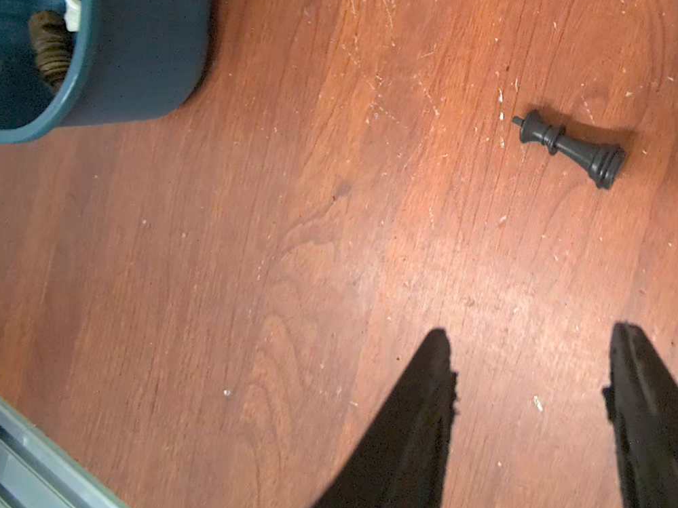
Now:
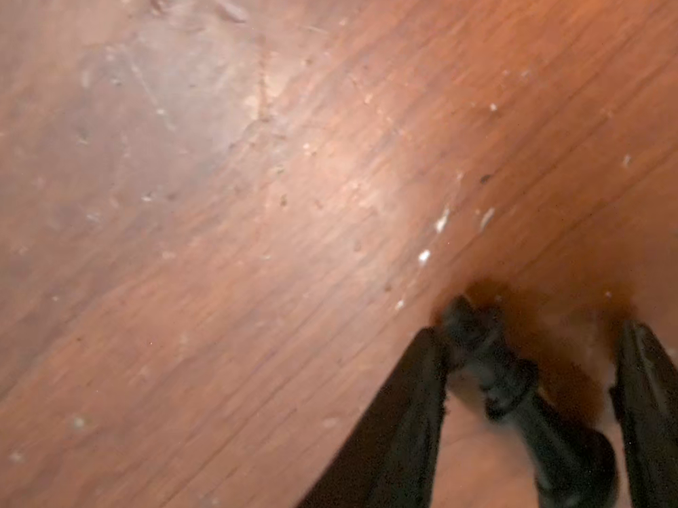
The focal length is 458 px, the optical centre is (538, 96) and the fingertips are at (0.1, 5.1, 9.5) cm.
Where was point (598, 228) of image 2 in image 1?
[560, 58]
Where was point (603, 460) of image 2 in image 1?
[612, 148]
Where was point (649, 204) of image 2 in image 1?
[574, 35]
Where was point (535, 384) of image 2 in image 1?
[563, 133]
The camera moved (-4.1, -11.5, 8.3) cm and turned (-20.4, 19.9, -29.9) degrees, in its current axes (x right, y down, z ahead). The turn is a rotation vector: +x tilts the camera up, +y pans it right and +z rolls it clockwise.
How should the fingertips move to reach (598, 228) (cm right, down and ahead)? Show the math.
In image 1: (560, 58)
Lens distortion: small
Corrected for the turn = (560, 58) rotated by (20.4, -19.9, 29.9) degrees = (462, -143)
Disparity in y = -143 - 228 = -371 px
Pixels from centre = -143 - 96 = -239 px
Depth = (focal length * move down - pixels from centre * move ahead) / disparity = (458 * (-11.5) - (-239) * 8.3) / (-371) = (-5267 - (-1983.7)) / (-371) = -3283.3 / (-371) = 8.8 cm
Right of the camera ≈ 1.2 cm
Down from the camera ≈ 2.4 cm
From the fingertips = (right, down, depth) - fingertips = (1.2, 2.4, 8.8) - (0.1, 5.1, 9.5) = (1.1, -2.7, -0.7) cm
Between the fingers? no
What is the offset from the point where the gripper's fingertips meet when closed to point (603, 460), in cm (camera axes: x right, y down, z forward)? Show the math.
In image 1: (612, 148)
Lens distortion: small
Corrected for the turn = (612, 148) rotated by (20.4, -19.9, 29.9) degrees = (463, -23)
Disparity in y = -23 - 460 = -483 px
Pixels from centre = -23 - 96 = -119 px
Depth = (focal length * move down - pixels from centre * move ahead) / disparity = (458 * (-11.5) - (-119) * 8.3) / (-483) = (-5267 - (-987.7)) / (-483) = -4279.3 / (-483) = 8.9 cm
Right of the camera ≈ 1.3 cm
Down from the camera ≈ 6.6 cm
From the fingertips = (right, down, depth) - fingertips = (1.3, 6.6, 8.9) - (0.1, 5.1, 9.5) = (1.2, 1.5, -0.6) cm
Between the fingers? maybe
